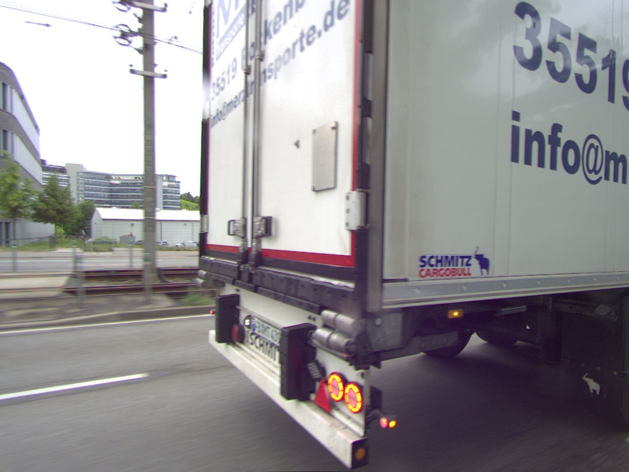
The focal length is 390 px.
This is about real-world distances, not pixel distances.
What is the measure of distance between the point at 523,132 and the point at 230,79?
5.35 feet

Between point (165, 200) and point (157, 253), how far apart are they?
0.22 meters

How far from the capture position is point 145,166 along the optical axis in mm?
1001

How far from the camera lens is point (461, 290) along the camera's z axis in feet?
5.94

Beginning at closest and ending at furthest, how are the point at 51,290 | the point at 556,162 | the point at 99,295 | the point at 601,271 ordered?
the point at 556,162
the point at 601,271
the point at 99,295
the point at 51,290

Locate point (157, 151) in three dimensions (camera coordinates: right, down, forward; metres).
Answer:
(-0.41, -0.21, 1.01)

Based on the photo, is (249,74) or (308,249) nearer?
(249,74)

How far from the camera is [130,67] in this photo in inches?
43.3

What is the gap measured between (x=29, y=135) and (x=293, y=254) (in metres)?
54.2

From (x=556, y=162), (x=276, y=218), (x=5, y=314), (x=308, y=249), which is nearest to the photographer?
(x=276, y=218)

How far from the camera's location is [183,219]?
1.05 m

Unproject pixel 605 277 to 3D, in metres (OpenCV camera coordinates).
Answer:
(1.96, 0.27, 2.62)

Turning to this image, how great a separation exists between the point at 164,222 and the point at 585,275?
8.17 ft

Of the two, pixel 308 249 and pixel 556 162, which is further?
pixel 556 162

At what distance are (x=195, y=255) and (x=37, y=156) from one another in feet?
209

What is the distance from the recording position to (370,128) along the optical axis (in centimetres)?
155

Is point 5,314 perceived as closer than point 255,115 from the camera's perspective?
No

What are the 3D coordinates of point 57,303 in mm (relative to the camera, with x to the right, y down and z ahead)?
(-4879, 1224, 7312)

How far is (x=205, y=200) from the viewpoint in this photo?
3.58ft

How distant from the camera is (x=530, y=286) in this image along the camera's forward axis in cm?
212

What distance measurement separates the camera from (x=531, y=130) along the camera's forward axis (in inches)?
85.1

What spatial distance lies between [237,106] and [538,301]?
201 cm

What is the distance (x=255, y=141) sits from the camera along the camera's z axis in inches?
52.2
